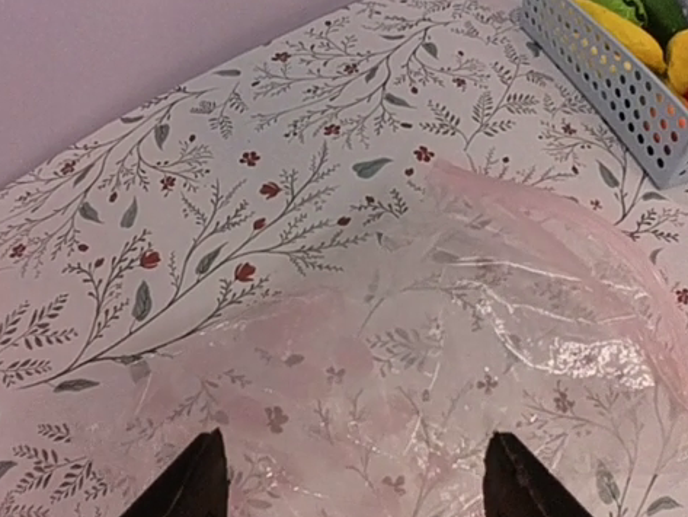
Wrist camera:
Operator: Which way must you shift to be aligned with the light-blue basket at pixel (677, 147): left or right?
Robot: Hmm, right.
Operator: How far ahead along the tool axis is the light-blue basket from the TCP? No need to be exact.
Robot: Approx. 27 centimetres.
